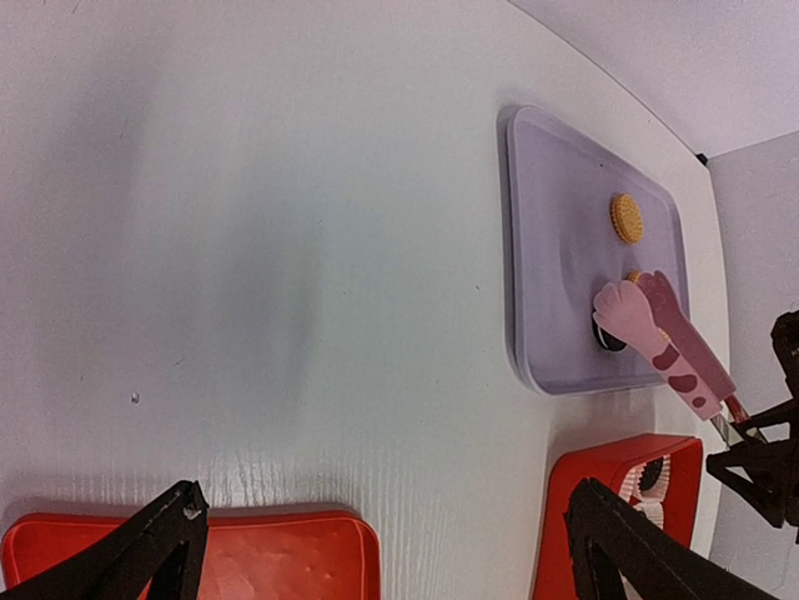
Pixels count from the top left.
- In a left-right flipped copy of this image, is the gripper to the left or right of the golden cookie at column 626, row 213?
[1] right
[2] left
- 1
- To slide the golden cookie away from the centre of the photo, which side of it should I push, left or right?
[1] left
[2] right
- 1
